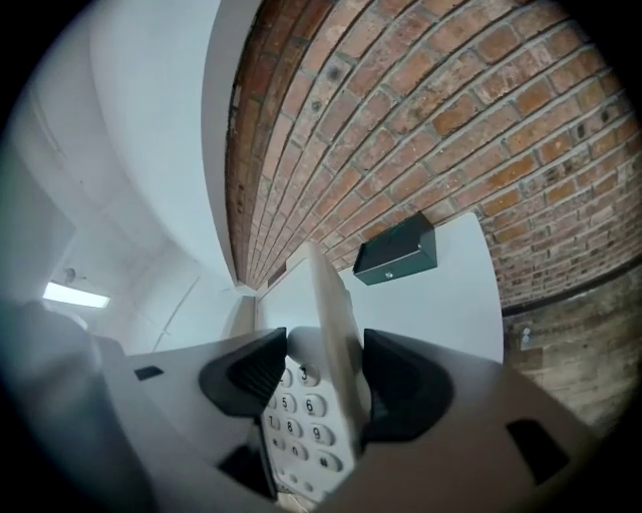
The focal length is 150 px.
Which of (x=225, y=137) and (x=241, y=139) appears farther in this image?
(x=241, y=139)

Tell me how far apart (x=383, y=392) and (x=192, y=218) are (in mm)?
1200

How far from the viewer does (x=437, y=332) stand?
0.232 meters

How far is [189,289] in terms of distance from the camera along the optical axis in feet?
7.624

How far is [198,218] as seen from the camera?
2.426 ft

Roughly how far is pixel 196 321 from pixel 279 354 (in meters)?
3.404

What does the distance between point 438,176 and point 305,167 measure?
14.36 inches

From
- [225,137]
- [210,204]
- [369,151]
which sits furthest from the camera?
[210,204]

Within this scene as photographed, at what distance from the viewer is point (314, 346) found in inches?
3.21

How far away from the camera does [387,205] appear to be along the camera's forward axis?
1.341 feet

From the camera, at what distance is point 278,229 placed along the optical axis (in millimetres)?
755

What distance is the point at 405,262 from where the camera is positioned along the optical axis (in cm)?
34.6

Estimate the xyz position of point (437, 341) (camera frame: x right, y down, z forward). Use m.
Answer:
(0.216, 0.161, 0.222)

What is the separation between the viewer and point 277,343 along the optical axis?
0.280 ft

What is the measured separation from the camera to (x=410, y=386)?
4.5 cm

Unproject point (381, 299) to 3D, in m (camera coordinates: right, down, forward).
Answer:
(0.174, 0.128, 0.424)

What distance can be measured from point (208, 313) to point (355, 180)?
10.834 feet

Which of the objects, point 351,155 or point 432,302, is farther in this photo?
point 351,155

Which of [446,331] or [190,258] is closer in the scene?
[446,331]

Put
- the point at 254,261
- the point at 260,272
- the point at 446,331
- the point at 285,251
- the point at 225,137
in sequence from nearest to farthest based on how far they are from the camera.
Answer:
the point at 446,331 → the point at 225,137 → the point at 285,251 → the point at 254,261 → the point at 260,272

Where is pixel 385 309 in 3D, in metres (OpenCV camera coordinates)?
(0.173, 0.147, 0.387)

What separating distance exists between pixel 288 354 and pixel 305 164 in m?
0.469

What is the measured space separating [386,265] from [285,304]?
34.0cm
